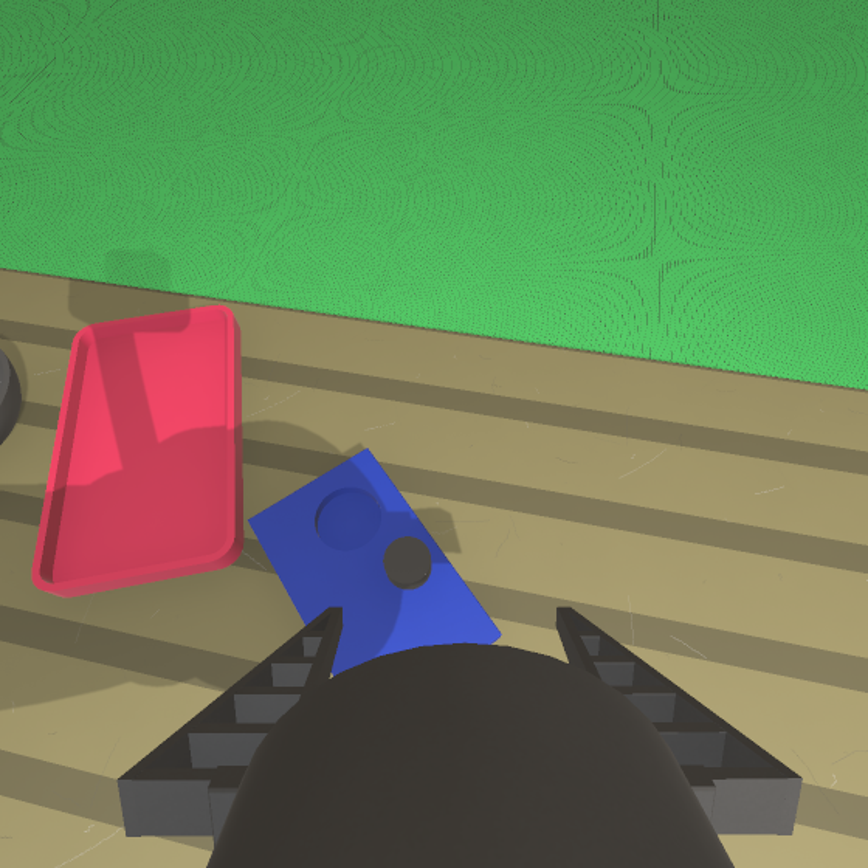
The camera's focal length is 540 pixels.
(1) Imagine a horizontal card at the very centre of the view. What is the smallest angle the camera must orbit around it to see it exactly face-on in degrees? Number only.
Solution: 29
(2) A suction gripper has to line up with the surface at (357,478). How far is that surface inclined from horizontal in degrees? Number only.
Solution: 0
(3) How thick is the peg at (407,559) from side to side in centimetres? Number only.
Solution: 2.2
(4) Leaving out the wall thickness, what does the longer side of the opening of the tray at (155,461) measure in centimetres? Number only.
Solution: 16.1
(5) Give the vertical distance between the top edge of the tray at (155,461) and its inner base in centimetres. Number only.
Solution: 1.0
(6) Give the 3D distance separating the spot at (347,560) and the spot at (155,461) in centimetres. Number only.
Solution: 12.8
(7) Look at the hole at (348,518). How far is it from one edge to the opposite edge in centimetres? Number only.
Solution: 3.4
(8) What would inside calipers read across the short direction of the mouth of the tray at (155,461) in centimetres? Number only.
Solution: 9.0
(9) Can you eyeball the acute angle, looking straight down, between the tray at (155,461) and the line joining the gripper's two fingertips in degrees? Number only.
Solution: 79
